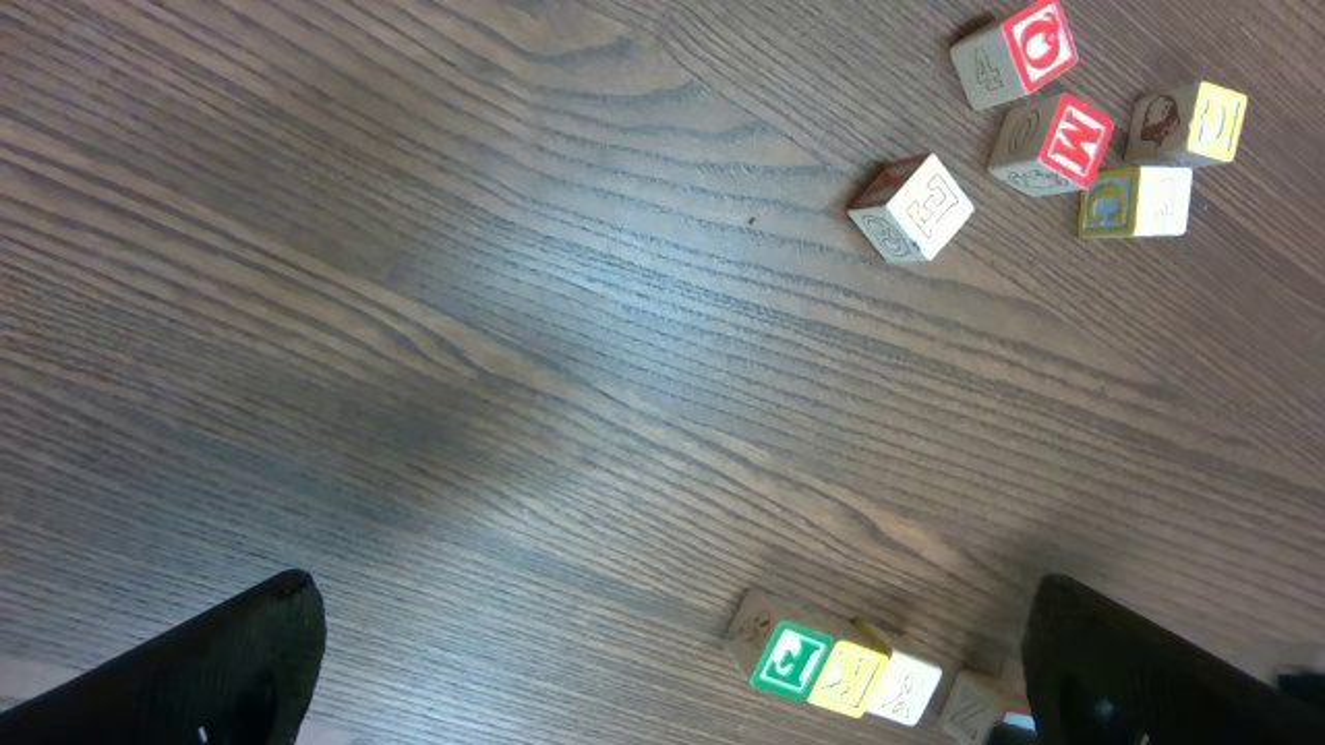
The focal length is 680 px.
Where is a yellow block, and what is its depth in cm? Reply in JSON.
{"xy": [854, 669], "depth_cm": 28.1}
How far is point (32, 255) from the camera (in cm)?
20.5
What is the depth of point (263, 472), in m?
0.23
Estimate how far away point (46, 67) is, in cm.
20.0
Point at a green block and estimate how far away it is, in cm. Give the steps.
Position in the image: (798, 648)
Endpoints: (777, 694), (808, 628)
Span in pixels = sqrt((808 - 777)^2 + (694 - 628)^2) = 73 px
Physical span ≈ 3.0 cm
Distance = focal length * physical span / span in pixels = 680 * 3.0 / 73 = 27.9 cm
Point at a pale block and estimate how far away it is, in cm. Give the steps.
Position in the image: (914, 207)
Endpoints: (880, 177), (946, 243)
Span in pixels = sqrt((946 - 880)^2 + (243 - 177)^2) = 93 px
Physical span ≈ 3.8 cm
Distance = focal length * physical span / span in pixels = 680 * 3.8 / 93 = 27.8 cm
